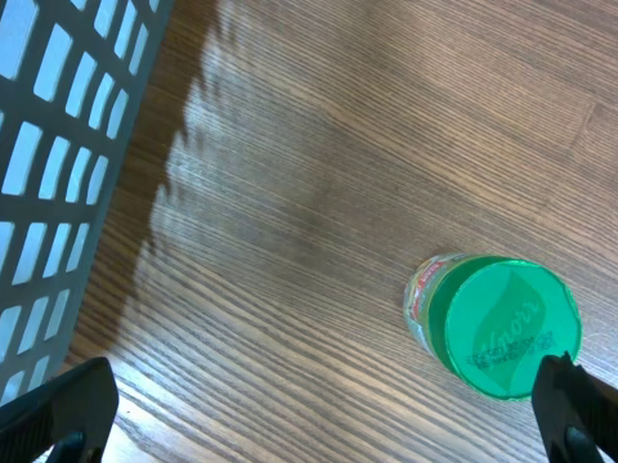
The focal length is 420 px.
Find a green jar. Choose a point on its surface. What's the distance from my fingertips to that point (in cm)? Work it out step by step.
Where the fingertips would meet: pixel (322, 381), depth ≈ 9.5 cm
Green jar: pixel (493, 317), depth ≈ 19.1 cm
Ahead = object depth - fingertip depth = 19.1 - 9.5 = 9.6 cm
Right of the fingertips ≈ 7.8 cm
Down from the fingertips ≈ 0.5 cm
Total distance = √(ahead² + right² + down²) = √(9.6² + 7.8² + 0.5²) = 12.4 cm
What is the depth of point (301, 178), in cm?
27.4
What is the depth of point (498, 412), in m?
0.276
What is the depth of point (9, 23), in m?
0.126
